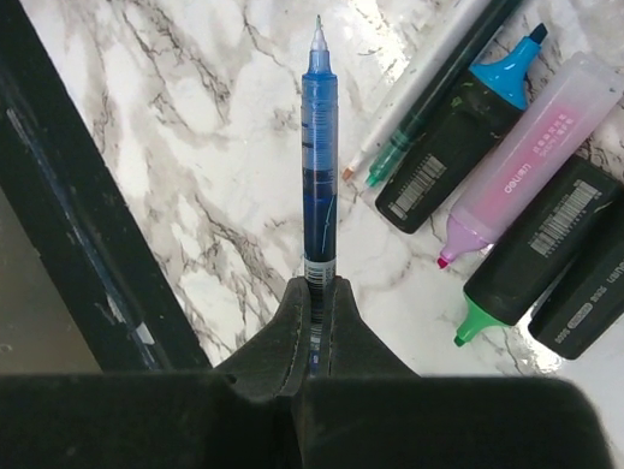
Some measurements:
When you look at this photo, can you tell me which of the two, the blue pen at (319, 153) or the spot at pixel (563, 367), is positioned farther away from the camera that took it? the spot at pixel (563, 367)
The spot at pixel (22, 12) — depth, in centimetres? 31.8 centimetres
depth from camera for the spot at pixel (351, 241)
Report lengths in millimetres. 243 millimetres
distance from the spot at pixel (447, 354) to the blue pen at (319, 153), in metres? 0.153 metres
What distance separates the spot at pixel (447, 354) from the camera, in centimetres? 23.5 centimetres
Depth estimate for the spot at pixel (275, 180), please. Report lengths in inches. 10.1 inches
